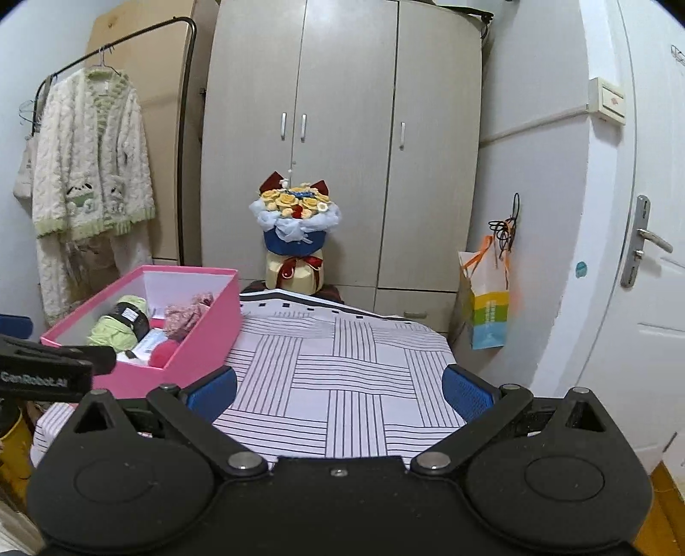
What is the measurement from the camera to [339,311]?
2.358 feet

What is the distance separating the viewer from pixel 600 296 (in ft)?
1.851

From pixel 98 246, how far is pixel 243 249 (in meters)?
0.794

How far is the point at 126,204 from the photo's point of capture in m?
1.053

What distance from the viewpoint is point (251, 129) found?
1037 millimetres

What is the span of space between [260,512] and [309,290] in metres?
1.020

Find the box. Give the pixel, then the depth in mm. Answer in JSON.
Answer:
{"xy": [201, 338], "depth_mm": 371}

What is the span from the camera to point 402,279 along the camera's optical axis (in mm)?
1272

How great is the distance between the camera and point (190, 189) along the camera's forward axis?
1.228 metres

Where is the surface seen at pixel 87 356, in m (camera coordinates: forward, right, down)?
(0.143, -0.149, 0.036)

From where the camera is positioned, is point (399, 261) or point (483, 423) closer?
point (483, 423)

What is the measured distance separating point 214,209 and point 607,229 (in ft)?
4.154

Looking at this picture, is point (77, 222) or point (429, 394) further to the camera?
point (77, 222)

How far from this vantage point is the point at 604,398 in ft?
2.121

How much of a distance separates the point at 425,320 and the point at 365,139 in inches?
31.05

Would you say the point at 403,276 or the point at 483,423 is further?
the point at 403,276

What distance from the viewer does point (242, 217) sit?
1160 mm

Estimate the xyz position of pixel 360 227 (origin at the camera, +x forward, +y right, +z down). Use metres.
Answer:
(1.189, 0.082, -0.260)
